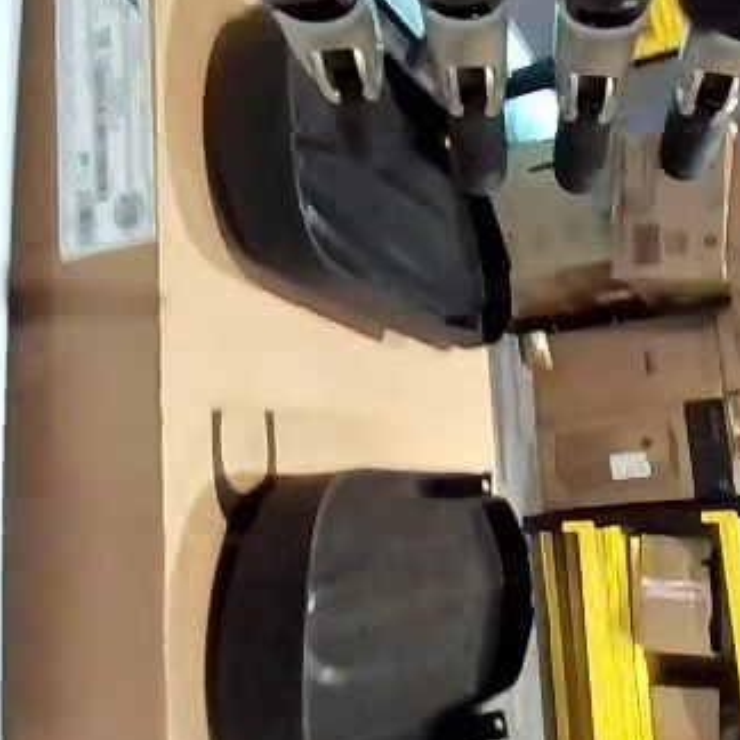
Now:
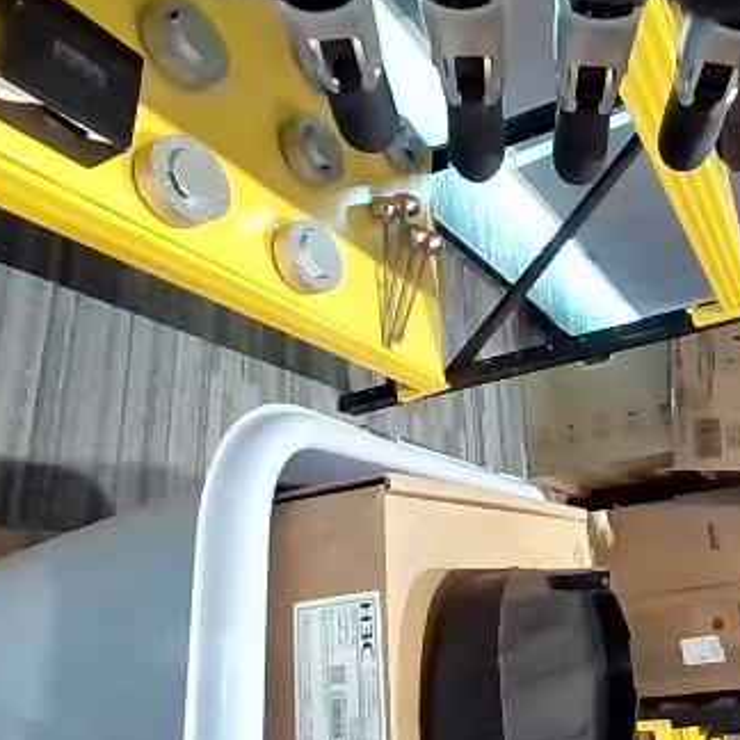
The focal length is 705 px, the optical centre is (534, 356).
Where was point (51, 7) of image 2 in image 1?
out of view
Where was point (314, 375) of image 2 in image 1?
hidden
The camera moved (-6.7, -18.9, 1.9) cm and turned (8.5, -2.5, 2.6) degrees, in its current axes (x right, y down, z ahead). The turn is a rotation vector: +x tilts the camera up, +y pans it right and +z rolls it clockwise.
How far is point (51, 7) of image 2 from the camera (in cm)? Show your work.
Same point in image 1: out of view, so can't triangulate
Estimated depth ≈ 51.5 cm
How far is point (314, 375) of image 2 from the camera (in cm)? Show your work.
Same point in image 1: hidden, so can't triangulate
Estimated depth ≈ 102.2 cm
